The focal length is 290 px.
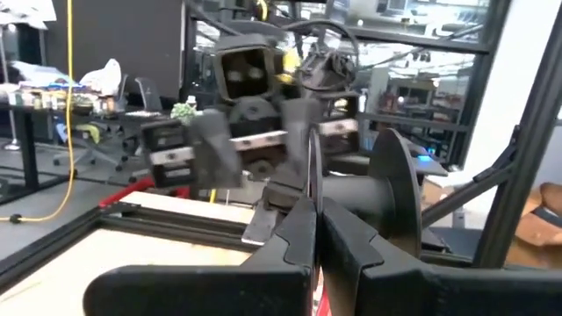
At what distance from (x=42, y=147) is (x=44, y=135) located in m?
0.179

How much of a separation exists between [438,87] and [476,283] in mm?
3930

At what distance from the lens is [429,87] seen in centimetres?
341.5

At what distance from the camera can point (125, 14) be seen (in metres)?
3.009

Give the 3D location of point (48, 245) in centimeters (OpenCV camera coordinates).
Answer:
(-37.7, 13.6, 45.2)

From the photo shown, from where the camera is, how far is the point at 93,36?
117.98 inches

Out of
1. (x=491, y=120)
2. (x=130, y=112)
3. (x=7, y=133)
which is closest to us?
(x=130, y=112)

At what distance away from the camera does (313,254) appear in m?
0.068

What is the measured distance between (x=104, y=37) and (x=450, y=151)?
13.596 feet

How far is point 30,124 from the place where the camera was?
2.325m

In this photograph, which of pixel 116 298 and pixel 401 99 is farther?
pixel 401 99

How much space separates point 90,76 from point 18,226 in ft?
4.950

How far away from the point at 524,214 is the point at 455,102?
2621 millimetres

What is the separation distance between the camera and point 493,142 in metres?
2.978

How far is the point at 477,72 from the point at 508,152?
11.478 feet

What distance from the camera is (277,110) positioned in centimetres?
24.7

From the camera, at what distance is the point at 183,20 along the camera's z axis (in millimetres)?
3121

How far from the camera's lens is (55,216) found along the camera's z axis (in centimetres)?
207.5

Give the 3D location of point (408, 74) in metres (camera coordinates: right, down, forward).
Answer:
(1.521, -1.055, 3.442)

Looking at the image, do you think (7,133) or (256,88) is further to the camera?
(7,133)

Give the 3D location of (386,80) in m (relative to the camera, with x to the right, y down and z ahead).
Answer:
(1.272, -0.994, 3.498)

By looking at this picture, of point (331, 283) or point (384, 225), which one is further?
point (384, 225)

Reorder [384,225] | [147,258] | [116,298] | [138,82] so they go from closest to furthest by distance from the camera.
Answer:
[116,298] < [384,225] < [147,258] < [138,82]
